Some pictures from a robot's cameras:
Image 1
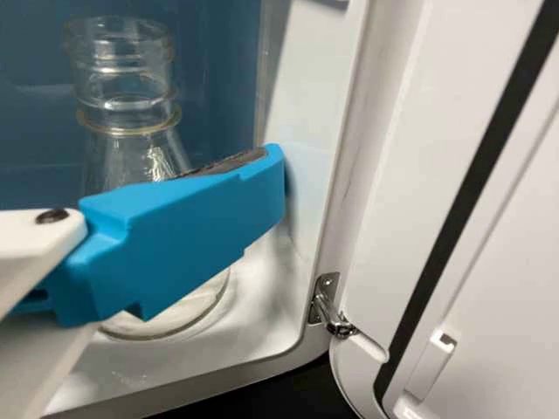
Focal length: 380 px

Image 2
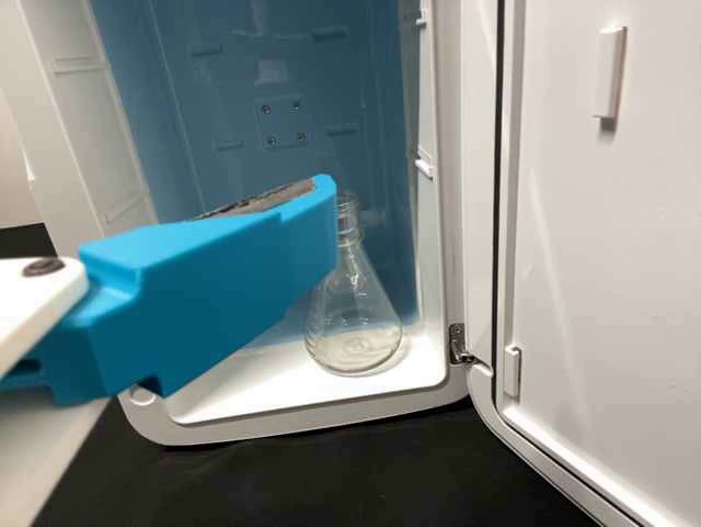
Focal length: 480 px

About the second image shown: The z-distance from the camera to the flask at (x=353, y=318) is 367 mm.
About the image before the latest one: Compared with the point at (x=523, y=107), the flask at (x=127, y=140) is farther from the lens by 42 mm.
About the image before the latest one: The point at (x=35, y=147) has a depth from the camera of 265 mm.
